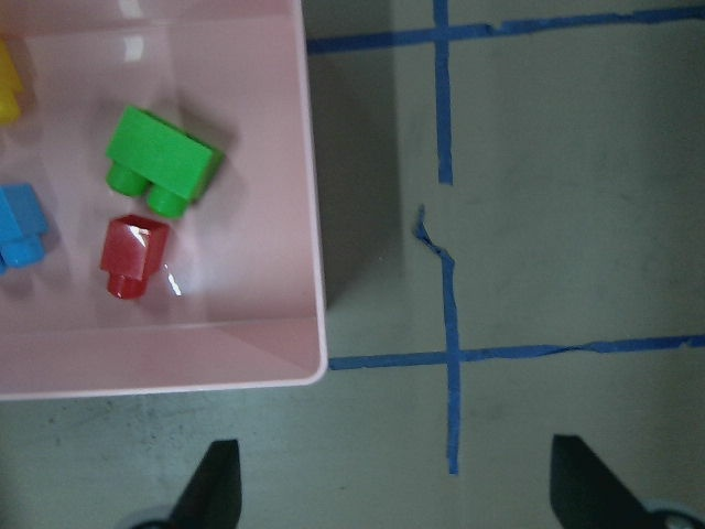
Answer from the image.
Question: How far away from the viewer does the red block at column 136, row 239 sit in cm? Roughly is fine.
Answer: 35

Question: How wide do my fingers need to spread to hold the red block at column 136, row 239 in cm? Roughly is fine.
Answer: 4

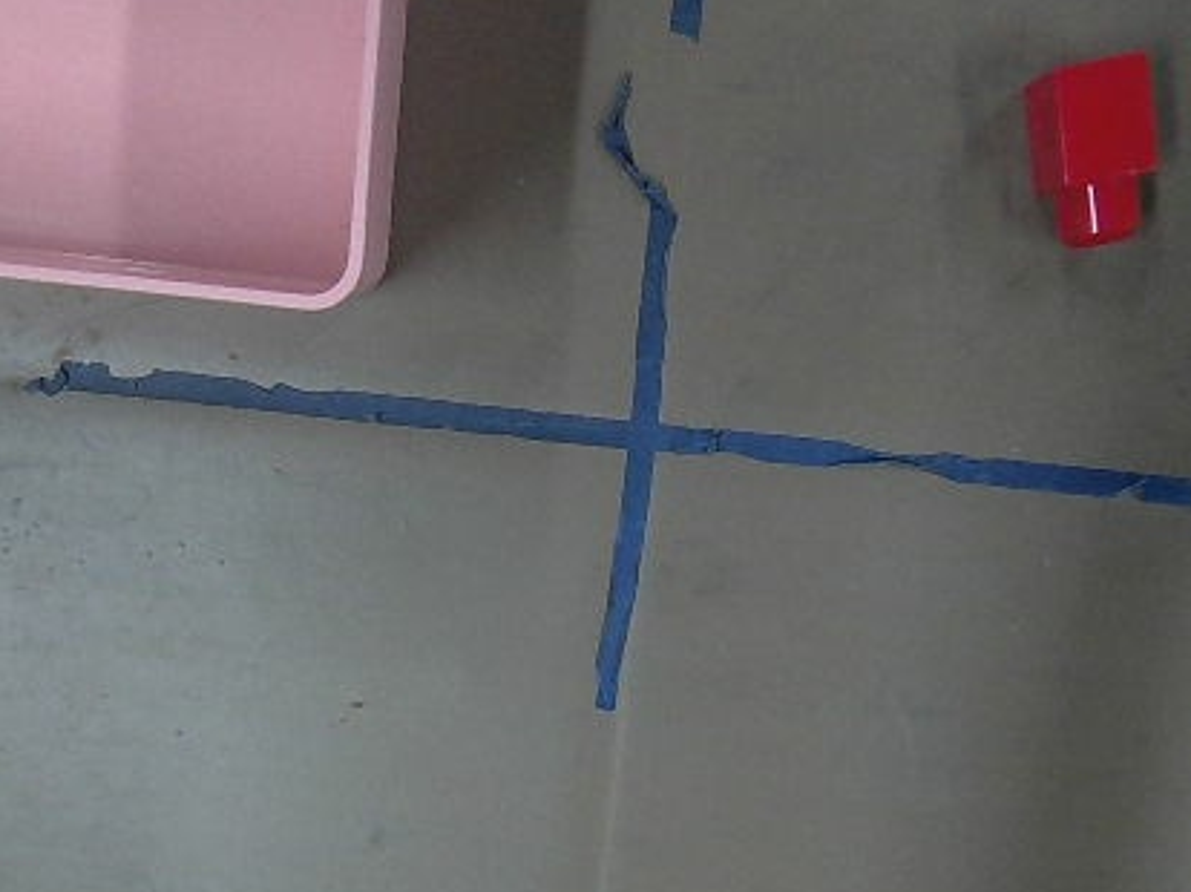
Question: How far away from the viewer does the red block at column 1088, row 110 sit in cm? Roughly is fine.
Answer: 43

